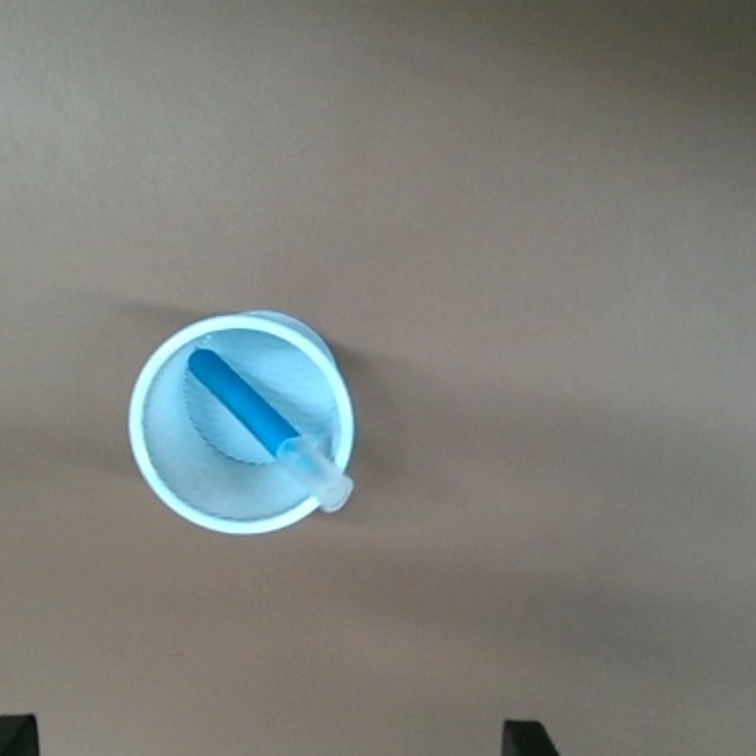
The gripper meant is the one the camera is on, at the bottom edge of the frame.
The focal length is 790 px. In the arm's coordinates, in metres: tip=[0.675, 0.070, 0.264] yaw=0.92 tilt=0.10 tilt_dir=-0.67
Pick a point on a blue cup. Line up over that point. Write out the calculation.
Blue cup: pixel (185, 483)
Where the gripper would land: (302, 510)
Offset right in the picture ~ -0.051 m
Offset up in the picture ~ 0.009 m
Picture right, in the arm's axes = (cos(yaw), sin(yaw)) = (cos(0.92), sin(0.92)) = (0.606, 0.796)
Picture up, in the arm's axes = (-sin(yaw), cos(yaw)) = (-0.796, 0.606)
Move = offset right * picture right + offset up * picture up = -0.051 * (0.606, 0.796) + 0.009 * (-0.796, 0.606) = (-0.038, -0.035) m
New position = tip + move = (0.675, 0.070) + (-0.038, -0.035) = (0.637, 0.035) m
Distance to move = sqrt((-0.038)**2 + (-0.035)**2) = 0.052 m
Lined up before the move (within 0.02 m)? 0.052 >= 0.02, so no
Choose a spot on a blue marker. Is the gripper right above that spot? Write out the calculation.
Blue marker: pixel (246, 416)
Where the gripper would land: (302, 510)
Offset right in the picture ~ -0.028 m
Offset up in the picture ~ 0.032 m
Picture right, in the arm's axes = (cos(yaw), sin(yaw)) = (cos(0.92), sin(0.92)) = (0.606, 0.796)
Picture up, in the arm's axes = (-sin(yaw), cos(yaw)) = (-0.796, 0.606)
Move = offset right * picture right + offset up * picture up = -0.028 * (0.606, 0.796) + 0.032 * (-0.796, 0.606) = (-0.042, -0.003) m
New position = tip + move = (0.675, 0.070) + (-0.042, -0.003) = (0.633, 0.067) m
Distance to move = sqrt((-0.042)**2 + (-0.003)**2) = 0.042 m
Lined up (within 0.02 m)? 0.042 >= 0.02, so no
